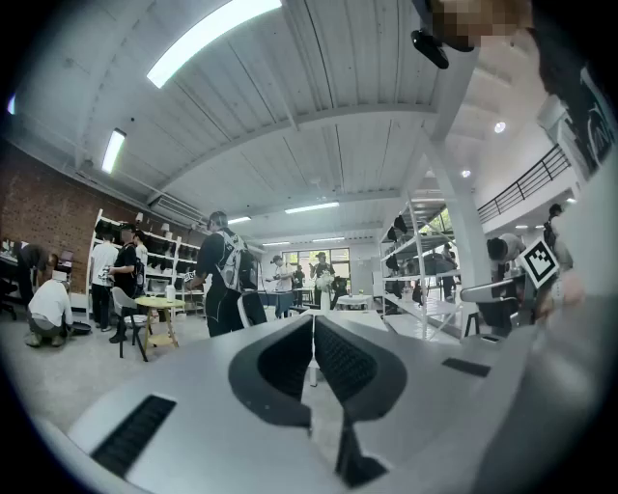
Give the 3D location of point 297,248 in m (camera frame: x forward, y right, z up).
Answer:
(5.103, -0.481, -0.076)

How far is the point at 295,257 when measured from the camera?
5054mm

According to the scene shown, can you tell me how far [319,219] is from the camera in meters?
4.483

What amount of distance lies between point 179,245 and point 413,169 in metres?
5.236

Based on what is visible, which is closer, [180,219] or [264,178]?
[264,178]

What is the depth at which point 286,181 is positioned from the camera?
2705 millimetres

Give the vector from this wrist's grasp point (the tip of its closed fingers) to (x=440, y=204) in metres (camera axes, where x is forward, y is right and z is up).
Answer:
(1.341, 1.623, 0.589)

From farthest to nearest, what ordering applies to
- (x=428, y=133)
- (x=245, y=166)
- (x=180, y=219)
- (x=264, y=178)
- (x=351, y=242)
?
(x=351, y=242), (x=180, y=219), (x=264, y=178), (x=245, y=166), (x=428, y=133)

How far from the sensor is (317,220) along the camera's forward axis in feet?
14.827

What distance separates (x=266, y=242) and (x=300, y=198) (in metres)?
2.439

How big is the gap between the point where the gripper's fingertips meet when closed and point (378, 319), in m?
0.970

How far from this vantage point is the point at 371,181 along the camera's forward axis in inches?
105.98

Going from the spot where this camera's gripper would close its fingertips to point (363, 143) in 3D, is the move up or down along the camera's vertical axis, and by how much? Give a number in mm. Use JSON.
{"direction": "up", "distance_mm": 1568}

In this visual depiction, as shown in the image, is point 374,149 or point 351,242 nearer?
point 374,149

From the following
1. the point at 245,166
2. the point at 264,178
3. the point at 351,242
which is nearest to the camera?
the point at 245,166

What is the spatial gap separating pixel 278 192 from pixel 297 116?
5.801ft

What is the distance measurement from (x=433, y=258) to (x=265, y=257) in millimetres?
4991

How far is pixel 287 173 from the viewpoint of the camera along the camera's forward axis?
247.3 cm

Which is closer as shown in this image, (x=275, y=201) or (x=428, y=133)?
(x=428, y=133)

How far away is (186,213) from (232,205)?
1.288 meters

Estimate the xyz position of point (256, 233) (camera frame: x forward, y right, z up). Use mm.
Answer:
(5210, -2048, 459)

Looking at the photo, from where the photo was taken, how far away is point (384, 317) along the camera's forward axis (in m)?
2.905

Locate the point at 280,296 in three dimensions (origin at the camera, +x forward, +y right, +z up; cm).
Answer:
(252.2, -56.0, -91.2)

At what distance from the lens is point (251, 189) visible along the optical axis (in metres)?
2.871

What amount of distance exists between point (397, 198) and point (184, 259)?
211.10 inches

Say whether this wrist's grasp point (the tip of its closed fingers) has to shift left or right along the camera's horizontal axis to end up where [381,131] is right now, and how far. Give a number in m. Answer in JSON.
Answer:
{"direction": "right", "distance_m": 0.954}

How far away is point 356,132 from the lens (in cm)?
164.8
